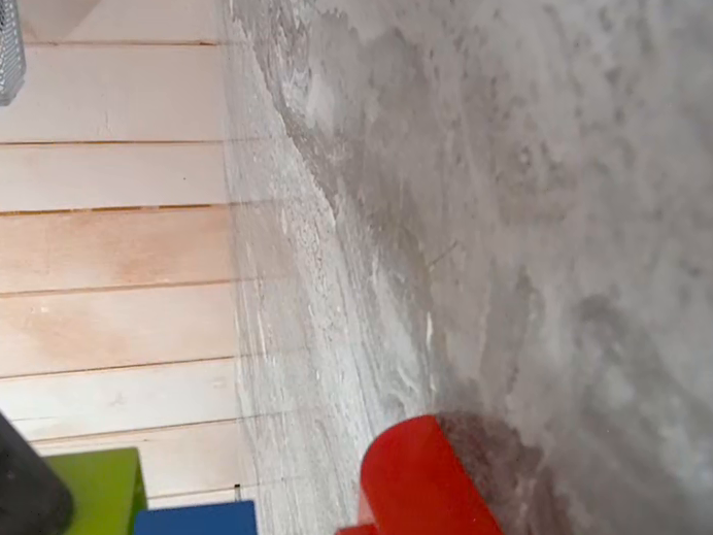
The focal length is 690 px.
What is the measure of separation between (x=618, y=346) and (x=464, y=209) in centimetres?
4.3

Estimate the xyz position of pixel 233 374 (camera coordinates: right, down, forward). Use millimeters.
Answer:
(-118, 96, 639)

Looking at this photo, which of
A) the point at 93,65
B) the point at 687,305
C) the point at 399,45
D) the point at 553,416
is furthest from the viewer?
the point at 93,65

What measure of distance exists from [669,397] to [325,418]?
0.578ft

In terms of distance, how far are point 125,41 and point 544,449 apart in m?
0.51

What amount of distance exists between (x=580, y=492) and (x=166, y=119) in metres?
0.52

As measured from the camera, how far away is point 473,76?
108 millimetres

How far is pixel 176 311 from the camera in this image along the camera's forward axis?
60.5cm

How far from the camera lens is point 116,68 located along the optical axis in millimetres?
532

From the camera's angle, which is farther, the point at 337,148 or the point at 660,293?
the point at 337,148

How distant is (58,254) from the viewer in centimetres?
56.4

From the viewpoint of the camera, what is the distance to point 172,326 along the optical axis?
609 millimetres

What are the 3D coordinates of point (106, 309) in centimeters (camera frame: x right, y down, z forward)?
(-21.7, 3.6, 58.8)

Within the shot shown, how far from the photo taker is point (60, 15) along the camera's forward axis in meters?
0.51

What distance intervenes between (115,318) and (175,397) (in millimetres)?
91

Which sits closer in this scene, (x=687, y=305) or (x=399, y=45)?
(x=687, y=305)

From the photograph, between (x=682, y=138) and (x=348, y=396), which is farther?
(x=348, y=396)

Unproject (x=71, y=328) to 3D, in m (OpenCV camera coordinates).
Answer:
(-0.247, 0.051, 0.585)

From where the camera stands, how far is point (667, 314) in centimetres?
6.8

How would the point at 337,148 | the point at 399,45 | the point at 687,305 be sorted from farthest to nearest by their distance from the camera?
the point at 337,148
the point at 399,45
the point at 687,305

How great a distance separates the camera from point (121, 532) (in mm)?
100

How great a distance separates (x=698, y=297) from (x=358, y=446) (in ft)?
0.46

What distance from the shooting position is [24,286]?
1.852 feet
